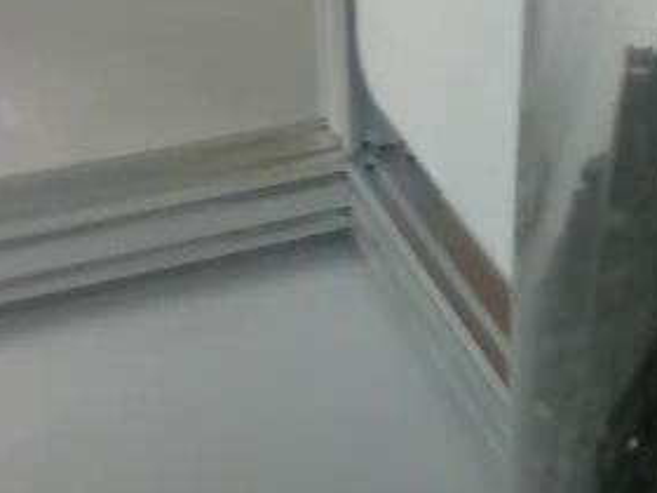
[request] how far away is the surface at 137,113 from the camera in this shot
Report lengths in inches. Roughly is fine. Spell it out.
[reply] forty-three inches
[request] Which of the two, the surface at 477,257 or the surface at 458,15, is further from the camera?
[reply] the surface at 477,257
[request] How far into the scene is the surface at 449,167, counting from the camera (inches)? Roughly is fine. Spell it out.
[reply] twenty-six inches
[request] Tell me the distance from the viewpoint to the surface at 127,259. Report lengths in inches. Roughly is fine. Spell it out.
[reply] thirty-six inches
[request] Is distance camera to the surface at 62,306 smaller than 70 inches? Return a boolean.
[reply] true
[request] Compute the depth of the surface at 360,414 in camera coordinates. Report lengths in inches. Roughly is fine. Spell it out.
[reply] thirty-two inches
